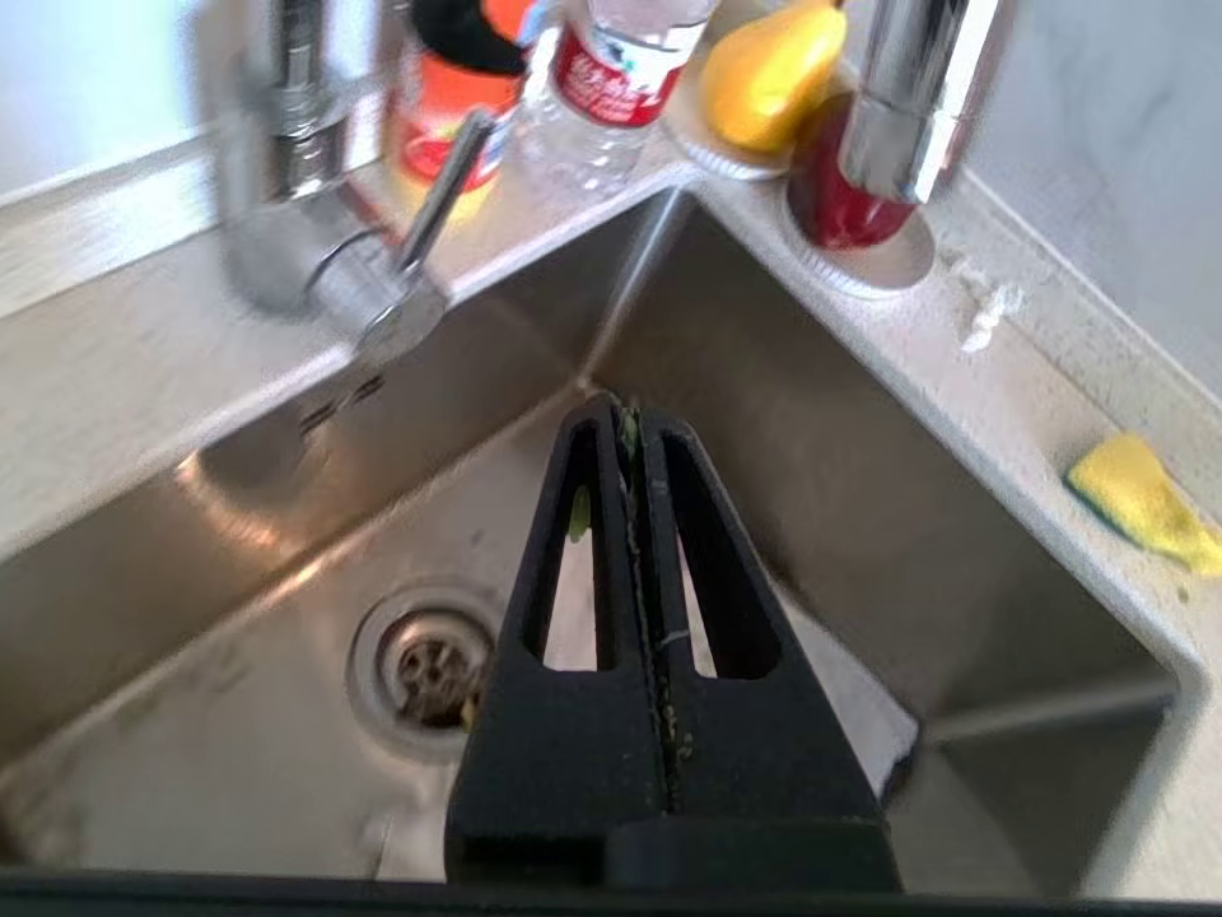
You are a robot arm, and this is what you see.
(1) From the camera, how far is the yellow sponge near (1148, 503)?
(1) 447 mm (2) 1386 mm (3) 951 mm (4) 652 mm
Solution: (1) 447 mm
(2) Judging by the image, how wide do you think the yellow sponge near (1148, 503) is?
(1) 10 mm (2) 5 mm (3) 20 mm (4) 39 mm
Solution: (4) 39 mm
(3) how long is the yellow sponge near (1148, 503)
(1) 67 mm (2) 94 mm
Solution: (2) 94 mm
